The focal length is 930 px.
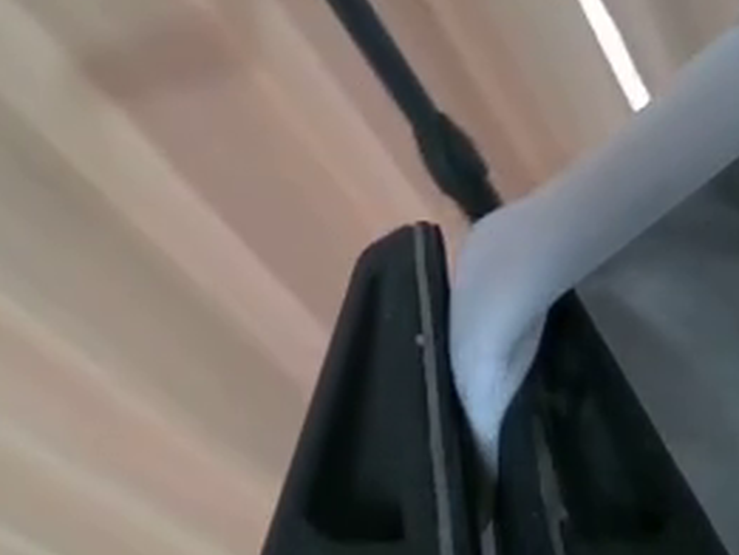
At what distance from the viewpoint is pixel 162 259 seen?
3.034ft

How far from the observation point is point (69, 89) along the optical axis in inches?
30.10

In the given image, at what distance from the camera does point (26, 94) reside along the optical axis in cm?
77.5

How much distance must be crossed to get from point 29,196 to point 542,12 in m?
0.481

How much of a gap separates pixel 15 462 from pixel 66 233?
1.111 feet

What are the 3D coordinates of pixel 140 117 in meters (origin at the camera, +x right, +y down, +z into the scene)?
(-0.193, -0.136, 0.789)

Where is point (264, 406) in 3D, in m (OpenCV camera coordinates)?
(-0.122, 0.151, 1.089)

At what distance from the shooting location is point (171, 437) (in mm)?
1082

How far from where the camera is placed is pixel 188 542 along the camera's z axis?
1.235m

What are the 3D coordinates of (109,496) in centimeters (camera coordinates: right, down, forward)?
(-31.9, 27.0, 113.4)

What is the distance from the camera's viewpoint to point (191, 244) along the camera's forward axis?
2.967 feet

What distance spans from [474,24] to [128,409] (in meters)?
0.568

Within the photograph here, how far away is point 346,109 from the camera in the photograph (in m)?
0.795

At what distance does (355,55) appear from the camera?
76.9 cm

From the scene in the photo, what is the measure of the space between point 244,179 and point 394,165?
0.452 ft

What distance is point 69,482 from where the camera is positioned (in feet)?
3.620

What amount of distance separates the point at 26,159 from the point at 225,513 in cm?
57.2

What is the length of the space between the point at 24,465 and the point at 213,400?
23.6cm
